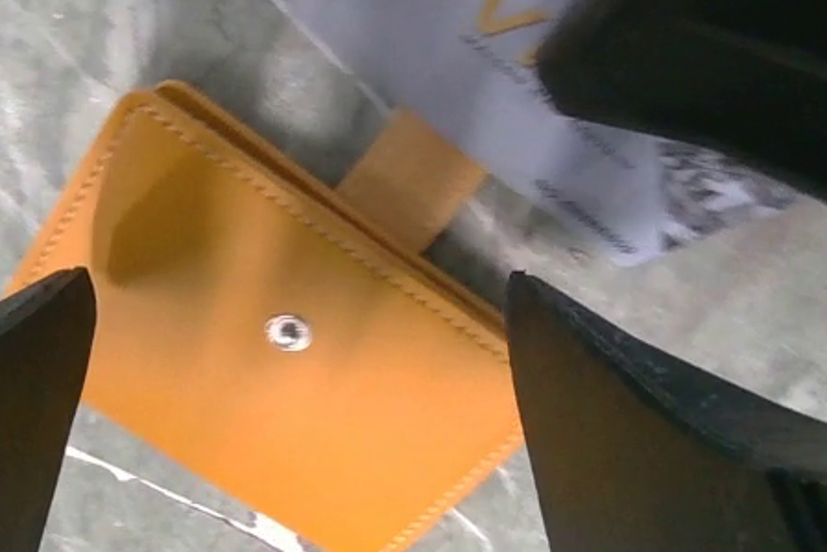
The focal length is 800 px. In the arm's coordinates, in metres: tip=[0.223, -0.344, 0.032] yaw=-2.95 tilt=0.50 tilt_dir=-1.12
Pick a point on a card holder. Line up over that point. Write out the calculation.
Card holder: at (296, 366)
Going straight down, the gripper lands at: (302, 272)
Gap right in the picture ≈ -0.001 m
Gap up in the picture ≈ -0.022 m
Picture right, in the arm's axes = (cos(yaw), sin(yaw)) = (cos(-2.95), sin(-2.95)) = (-0.982, -0.190)
Picture up, in the arm's axes = (-sin(yaw), cos(yaw)) = (0.190, -0.982)
Move = gap right × picture right + gap up × picture up = -0.001 × (-0.982, -0.190) + (-0.022) × (0.190, -0.982) = (-0.003, 0.022) m
Goal = tip + move = (0.223, -0.344) + (-0.003, 0.022) = (0.220, -0.322) m
Length of the move = √((-0.003)² + 0.022²) = 0.022 m
Already lined up (within 0.02 m)? 0.022 ≥ 0.02, so no
